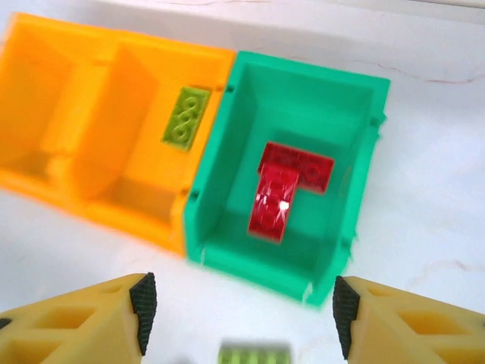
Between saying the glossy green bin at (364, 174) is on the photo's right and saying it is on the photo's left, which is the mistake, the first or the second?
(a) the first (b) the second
b
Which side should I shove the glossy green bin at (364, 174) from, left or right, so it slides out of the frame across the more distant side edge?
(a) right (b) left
a
